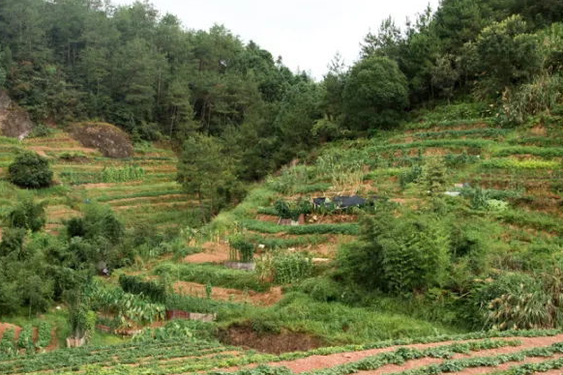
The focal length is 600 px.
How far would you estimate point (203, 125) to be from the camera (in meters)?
59.9

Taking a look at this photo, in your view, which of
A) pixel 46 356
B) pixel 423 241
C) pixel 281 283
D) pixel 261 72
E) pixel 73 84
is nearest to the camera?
pixel 46 356

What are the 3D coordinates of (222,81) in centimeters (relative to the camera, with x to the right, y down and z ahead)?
(-602, -1060, 5964)

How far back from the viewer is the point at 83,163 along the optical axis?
48.0m

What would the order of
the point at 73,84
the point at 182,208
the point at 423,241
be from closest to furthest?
the point at 423,241
the point at 182,208
the point at 73,84

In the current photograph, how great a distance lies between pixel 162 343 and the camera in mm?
16495

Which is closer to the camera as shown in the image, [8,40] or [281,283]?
[281,283]

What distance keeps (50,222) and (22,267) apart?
13613mm

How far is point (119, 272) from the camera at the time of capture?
2526cm

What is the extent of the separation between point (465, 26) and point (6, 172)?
31.8 metres

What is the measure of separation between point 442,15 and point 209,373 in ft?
101

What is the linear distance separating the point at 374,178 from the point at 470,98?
396 inches

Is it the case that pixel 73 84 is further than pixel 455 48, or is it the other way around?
pixel 73 84

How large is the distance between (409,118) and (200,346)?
894 inches

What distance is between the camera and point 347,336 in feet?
52.8

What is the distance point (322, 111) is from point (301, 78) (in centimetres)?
3426

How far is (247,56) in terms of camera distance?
70.2 metres

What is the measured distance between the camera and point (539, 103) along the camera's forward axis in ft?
93.8

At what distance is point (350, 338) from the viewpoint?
1598cm

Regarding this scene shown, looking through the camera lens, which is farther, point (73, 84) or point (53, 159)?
point (73, 84)

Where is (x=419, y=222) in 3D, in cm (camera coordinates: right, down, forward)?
(404, 104, 1792)

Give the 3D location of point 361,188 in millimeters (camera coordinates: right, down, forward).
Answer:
(3431, 64, 26258)

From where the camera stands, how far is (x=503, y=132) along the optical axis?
93.0ft
